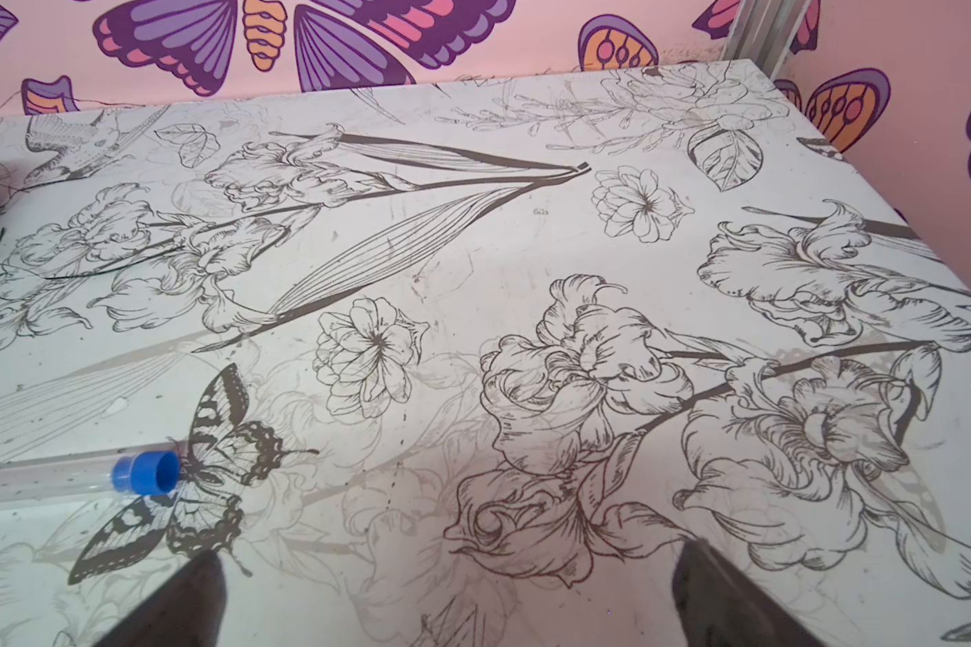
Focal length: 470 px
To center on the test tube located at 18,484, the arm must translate left.
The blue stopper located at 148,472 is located 14.5 cm from the end effector's fingertips.
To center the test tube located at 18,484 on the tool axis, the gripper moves 17.9 cm left and 5.7 cm down.
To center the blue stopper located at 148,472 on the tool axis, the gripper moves 11.9 cm left and 4.5 cm down.
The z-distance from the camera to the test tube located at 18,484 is 19.1 cm.
